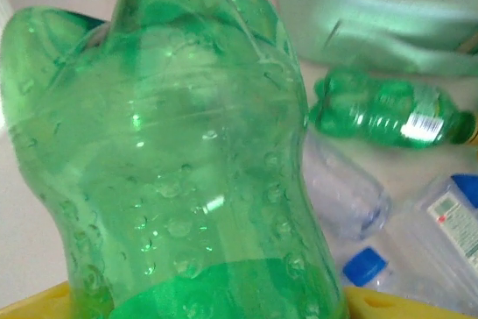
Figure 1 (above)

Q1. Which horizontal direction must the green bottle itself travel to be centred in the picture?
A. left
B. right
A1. A

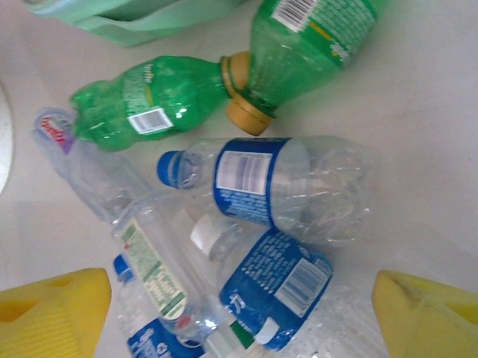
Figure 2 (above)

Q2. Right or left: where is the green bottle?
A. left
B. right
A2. A

